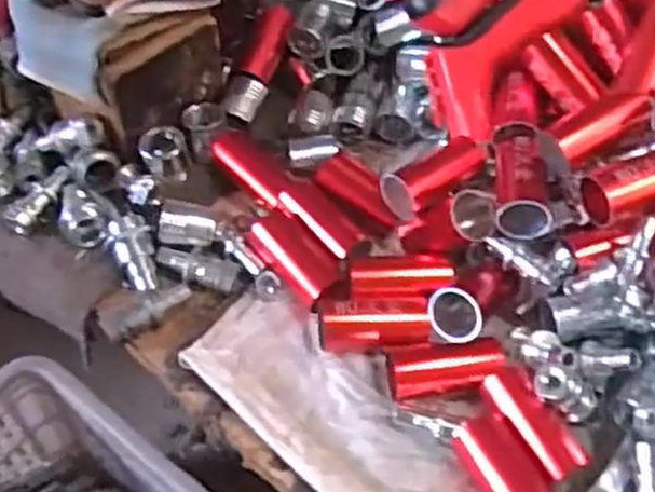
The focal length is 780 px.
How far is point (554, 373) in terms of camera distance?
40.8 cm

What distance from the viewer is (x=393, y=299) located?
45.5 centimetres

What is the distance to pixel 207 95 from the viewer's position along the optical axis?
0.539 metres

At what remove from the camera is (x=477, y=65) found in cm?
49.9

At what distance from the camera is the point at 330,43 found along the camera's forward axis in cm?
56.8

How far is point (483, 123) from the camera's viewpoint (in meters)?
0.501

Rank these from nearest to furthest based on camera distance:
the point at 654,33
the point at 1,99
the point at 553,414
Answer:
the point at 553,414 < the point at 654,33 < the point at 1,99

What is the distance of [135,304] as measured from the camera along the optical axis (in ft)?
1.489

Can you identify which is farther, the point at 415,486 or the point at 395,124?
the point at 395,124

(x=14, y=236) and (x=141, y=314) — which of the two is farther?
(x=14, y=236)

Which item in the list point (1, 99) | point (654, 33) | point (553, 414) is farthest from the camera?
point (1, 99)

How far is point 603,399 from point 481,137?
0.569 ft

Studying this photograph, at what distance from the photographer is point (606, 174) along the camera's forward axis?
1.359ft

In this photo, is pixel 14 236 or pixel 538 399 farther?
pixel 14 236

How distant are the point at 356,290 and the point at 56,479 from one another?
64.3cm

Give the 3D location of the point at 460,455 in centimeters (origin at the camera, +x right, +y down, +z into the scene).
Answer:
(6.8, 10.8, 41.6)

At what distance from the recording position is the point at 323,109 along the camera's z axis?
55.3cm

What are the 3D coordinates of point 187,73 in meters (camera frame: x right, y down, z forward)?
(-0.093, -0.114, 0.509)

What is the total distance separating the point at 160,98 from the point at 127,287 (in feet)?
0.409

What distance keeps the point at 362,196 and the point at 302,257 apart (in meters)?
0.059

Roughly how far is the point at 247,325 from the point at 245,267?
0.122 feet

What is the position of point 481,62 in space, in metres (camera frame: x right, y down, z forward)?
(0.099, -0.119, 0.499)

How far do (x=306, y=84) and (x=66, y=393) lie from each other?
1.549 ft
